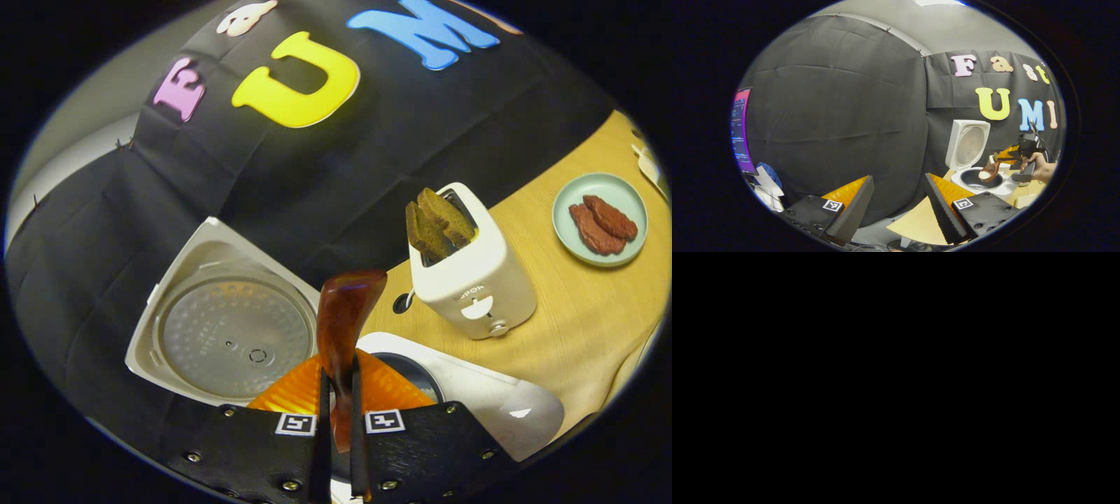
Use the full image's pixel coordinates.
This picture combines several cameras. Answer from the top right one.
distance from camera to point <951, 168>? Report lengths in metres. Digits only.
0.438
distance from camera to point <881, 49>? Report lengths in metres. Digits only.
0.699
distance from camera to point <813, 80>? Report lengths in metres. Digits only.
0.397
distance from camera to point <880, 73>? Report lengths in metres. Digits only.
0.718
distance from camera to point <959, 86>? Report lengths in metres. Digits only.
0.910
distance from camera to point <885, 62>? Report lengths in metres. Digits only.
0.748
